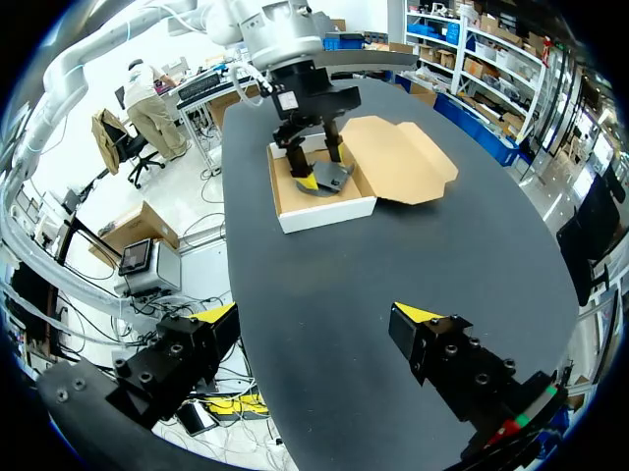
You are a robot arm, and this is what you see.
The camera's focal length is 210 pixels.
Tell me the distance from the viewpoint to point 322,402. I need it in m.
0.182 meters
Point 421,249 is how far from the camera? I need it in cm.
27.7 centimeters
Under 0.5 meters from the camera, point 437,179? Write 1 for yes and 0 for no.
1
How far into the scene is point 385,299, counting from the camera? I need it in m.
0.244 meters
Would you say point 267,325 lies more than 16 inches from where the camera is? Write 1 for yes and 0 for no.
0
